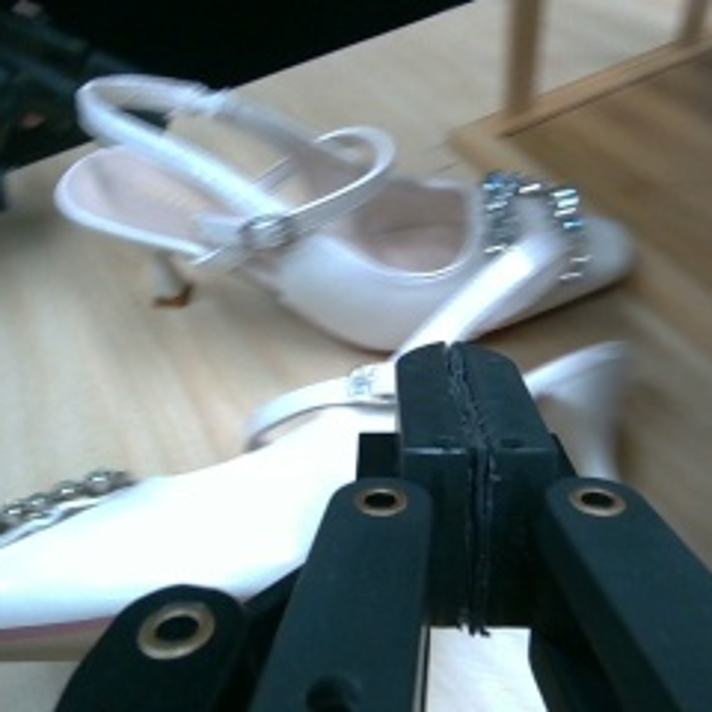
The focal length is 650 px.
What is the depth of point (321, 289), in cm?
24.8
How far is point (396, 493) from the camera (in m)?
0.073
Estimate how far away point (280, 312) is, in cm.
29.6
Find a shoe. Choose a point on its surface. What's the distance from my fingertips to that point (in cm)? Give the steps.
Where the fingertips would meet: at (447, 393), depth ≈ 11.2 cm
Shoe: at (351, 235), depth ≈ 26.1 cm
Forward = object depth - fingertip depth = 26.1 - 11.2 = 14.9 cm
Right of the fingertips ≈ -2.7 cm
Down from the fingertips ≈ -5.5 cm
Total distance = sqrt(forward^2 + right^2 + down^2) = sqrt(14.9^2 + (-2.7)^2 + (-5.5)^2) = 16.1 cm
